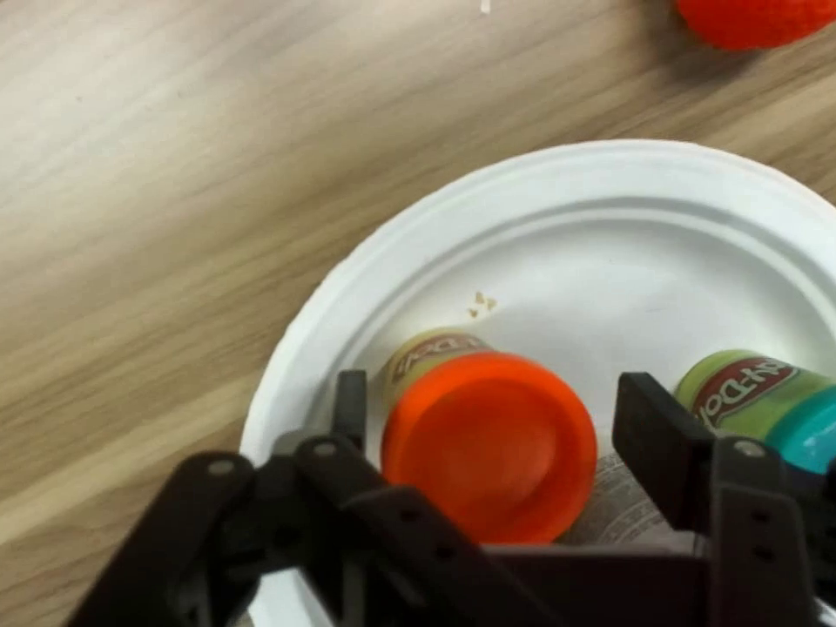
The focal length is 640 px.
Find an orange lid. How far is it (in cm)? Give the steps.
Position in the image: (488, 438)
Endpoints: (411, 385), (584, 506)
Apparent size = √((584 − 411)² + (506 − 385)²) = 211 px
True size ≈ 5.4 cm
Distance from the camera = focal length × true size / apparent size = 640 × 5.4 / 211 = 16.4 cm
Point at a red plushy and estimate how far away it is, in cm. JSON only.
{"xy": [740, 24], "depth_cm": 15.2}
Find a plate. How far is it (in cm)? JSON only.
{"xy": [623, 255], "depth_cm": 19.1}
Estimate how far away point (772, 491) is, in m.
0.102
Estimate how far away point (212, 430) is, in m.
0.197
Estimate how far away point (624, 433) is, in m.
0.161
